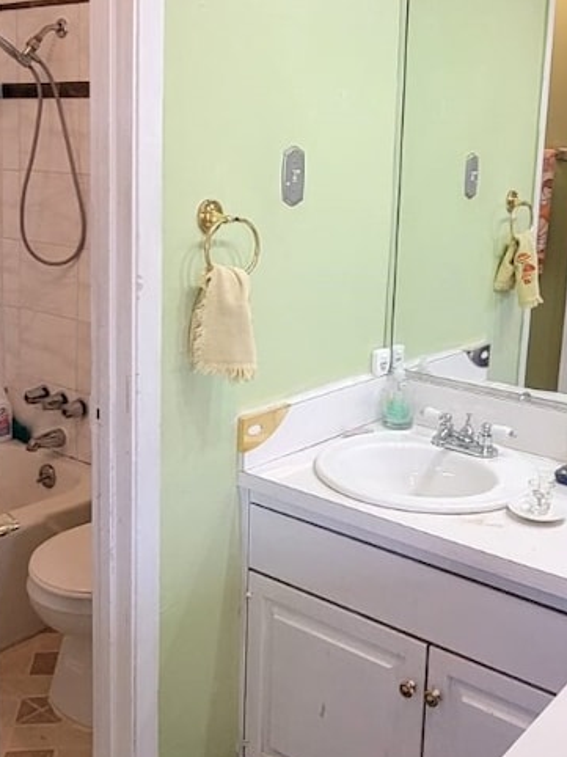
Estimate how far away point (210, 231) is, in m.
1.824
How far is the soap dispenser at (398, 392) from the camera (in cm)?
234.6
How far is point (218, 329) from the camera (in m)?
1.788
